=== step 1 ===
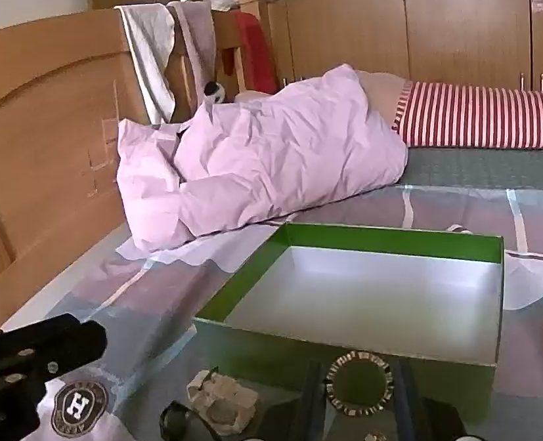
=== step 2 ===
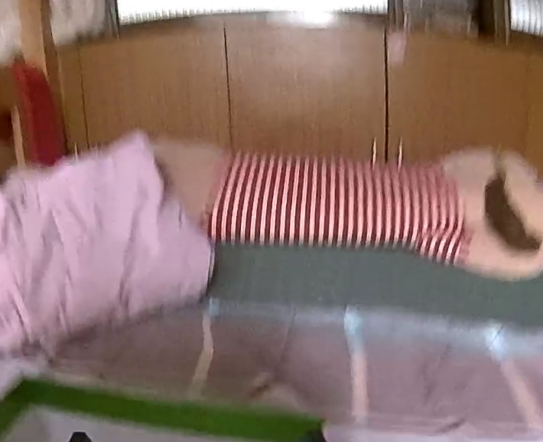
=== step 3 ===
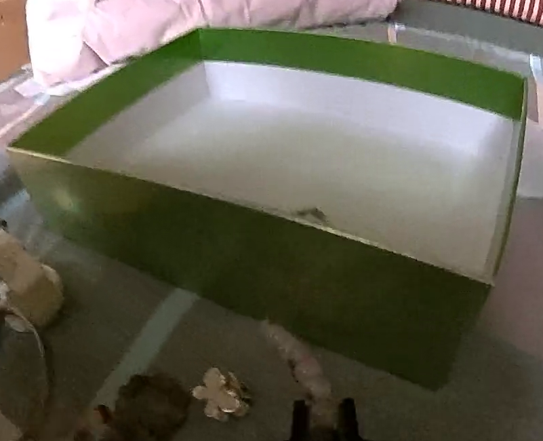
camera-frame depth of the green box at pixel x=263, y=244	151 mm
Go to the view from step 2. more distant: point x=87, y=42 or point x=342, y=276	point x=87, y=42
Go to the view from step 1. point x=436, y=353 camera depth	349 mm
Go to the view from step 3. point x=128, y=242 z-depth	209 mm
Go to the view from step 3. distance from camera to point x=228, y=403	154 mm
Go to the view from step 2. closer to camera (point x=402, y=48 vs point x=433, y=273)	point x=433, y=273
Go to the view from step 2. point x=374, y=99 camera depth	1109 mm
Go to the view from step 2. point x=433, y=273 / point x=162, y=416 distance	600 mm
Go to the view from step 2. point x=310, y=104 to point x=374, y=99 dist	155 mm
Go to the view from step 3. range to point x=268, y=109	347 mm
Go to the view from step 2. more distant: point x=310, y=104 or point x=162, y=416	point x=310, y=104
